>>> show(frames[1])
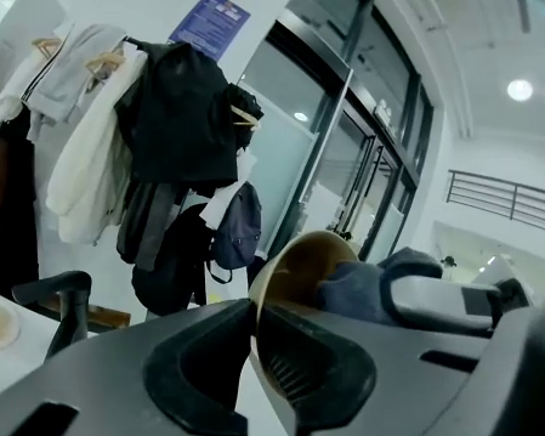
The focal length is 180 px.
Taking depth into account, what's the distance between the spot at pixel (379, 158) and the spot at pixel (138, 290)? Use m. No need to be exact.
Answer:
about 2.64m
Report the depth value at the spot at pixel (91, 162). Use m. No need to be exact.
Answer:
about 0.38m
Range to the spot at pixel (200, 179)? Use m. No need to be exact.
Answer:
about 0.52m
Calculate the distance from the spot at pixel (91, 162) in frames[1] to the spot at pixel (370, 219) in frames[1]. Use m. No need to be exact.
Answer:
about 2.78m
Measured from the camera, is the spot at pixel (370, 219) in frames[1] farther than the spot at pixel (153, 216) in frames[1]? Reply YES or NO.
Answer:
YES
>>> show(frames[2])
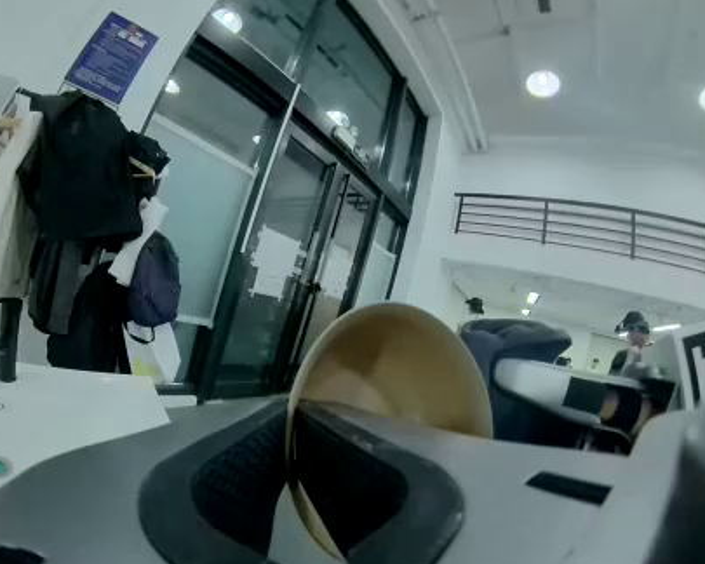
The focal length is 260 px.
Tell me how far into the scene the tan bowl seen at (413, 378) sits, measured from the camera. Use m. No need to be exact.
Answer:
about 0.15m
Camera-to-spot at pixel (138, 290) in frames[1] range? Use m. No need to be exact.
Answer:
about 0.63m
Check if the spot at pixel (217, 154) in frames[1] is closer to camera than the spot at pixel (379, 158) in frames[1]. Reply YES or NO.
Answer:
YES
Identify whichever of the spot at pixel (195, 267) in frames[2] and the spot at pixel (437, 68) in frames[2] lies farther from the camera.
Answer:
the spot at pixel (437, 68) in frames[2]
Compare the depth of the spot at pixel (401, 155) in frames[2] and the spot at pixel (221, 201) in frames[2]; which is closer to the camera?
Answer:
the spot at pixel (221, 201) in frames[2]
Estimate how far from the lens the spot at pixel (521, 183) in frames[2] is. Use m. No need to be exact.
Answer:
about 4.30m
